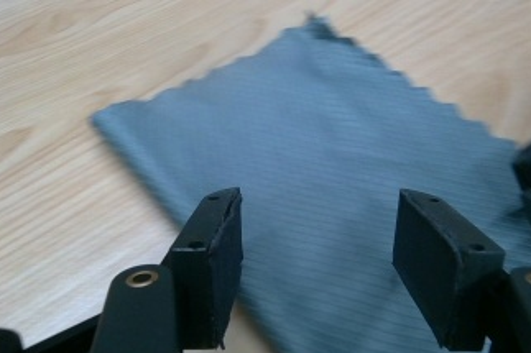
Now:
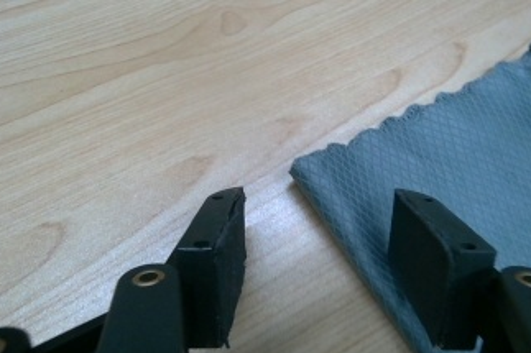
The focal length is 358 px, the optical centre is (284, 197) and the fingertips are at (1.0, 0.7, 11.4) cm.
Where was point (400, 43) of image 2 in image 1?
[209, 24]
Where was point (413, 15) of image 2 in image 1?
[223, 2]
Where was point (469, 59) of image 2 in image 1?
[267, 31]
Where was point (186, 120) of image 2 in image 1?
[11, 102]
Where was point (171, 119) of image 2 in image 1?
out of view
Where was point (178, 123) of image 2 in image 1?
[3, 105]
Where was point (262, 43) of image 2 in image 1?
[87, 35]
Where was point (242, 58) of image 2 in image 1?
[68, 49]
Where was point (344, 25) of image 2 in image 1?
[162, 15]
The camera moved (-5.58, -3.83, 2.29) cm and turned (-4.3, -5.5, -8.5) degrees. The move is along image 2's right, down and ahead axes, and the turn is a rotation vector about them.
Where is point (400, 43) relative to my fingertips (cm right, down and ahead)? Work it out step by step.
Match in image 1: (209, 24)
Lens distortion: small
Without the rotation = (209, 24) rotated by (4.3, 5.5, 8.5) degrees = (271, -15)
Disparity in x = 271 − 400 = -129 px
Pixels from centre = 271 − 284 = -13 px
Depth = (focal length × move right − pixels from centre × move ahead) / disparity = (358 × (-5.58) − (-13) × 2.29) / (-129) = (-1997.64 − (-29.77)) / (-129) = -1967.87 / (-129) = 15.3 cm
Right of the camera = (x − centre x) × depth / focal length = (400 − 284) × 15.3 / 358 = 5.0 cm
Down from the camera = (y − centre y) × depth / focal length = (43 − 197) × 15.3 / 358 = -6.6 cm
Offset = (right, down, depth) − fingertips = (5.0, -6.6, 15.3) − (1.0, 0.7, 11.4) = (4.0, -7.3, 3.9) cm
Between the fingers? no
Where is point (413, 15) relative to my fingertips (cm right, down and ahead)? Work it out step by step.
Match in image 1: (223, 2)
Lens distortion: small
Without the rotation = (223, 2) rotated by (4.3, 5.5, 8.5) degrees = (288, -37)
Disparity in x = 288 − 413 = -125 px
Pixels from centre = 288 − 284 = 4 px
Depth = (focal length × move right − pixels from centre × move ahead) / disparity = (358 × (-5.58) − 4 × 2.29) / (-125) = (-1997.64 − 9.16) / (-125) = -2006.8 / (-125) = 16.1 cm
Right of the camera = (x − centre x) × depth / focal length = (413 − 284) × 16.1 / 358 = 5.8 cm
Down from the camera = (y − centre y) × depth / focal length = (15 − 197) × 16.1 / 358 = -8.2 cm
Offset = (right, down, depth) − fingertips = (5.8, -8.2, 16.1) − (1.0, 0.7, 11.4) = (4.8, -8.9, 4.7) cm
Between the fingers? no
